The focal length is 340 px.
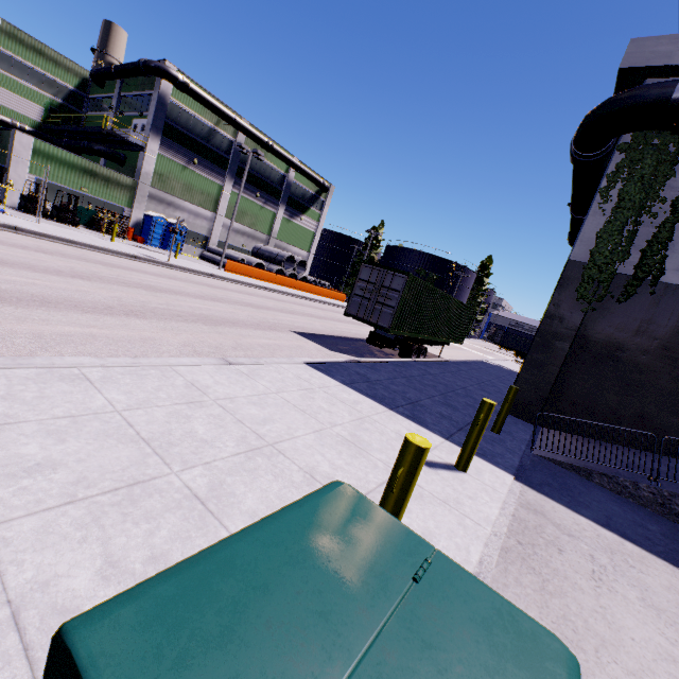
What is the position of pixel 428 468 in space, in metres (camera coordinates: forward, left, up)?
(5.04, -1.31, -1.91)

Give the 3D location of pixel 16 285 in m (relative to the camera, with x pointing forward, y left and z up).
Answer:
(7.85, 7.47, 1.24)

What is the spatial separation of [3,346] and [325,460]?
4.99m

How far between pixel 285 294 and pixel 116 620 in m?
28.9

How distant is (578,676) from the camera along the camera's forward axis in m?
1.30

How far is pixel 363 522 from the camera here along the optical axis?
1703 millimetres

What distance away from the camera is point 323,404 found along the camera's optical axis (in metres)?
6.15

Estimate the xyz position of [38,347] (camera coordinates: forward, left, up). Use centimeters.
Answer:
(529, 469, -12)

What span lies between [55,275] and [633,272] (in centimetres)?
1655

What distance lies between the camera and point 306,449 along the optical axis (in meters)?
4.40

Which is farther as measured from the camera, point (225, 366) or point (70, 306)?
point (70, 306)

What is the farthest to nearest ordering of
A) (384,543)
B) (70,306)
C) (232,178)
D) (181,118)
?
(232,178) > (181,118) > (70,306) > (384,543)

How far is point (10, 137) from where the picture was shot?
24344 mm

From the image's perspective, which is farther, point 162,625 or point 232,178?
point 232,178

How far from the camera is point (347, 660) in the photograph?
41.5 inches

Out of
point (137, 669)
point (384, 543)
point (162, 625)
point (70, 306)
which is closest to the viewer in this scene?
point (137, 669)

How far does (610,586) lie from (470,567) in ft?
6.23

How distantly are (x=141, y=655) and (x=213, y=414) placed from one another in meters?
3.78

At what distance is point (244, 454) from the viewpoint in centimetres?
384

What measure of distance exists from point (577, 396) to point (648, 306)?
10.0 feet

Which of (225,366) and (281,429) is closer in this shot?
(281,429)

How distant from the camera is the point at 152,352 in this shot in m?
6.61

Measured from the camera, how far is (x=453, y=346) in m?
35.8
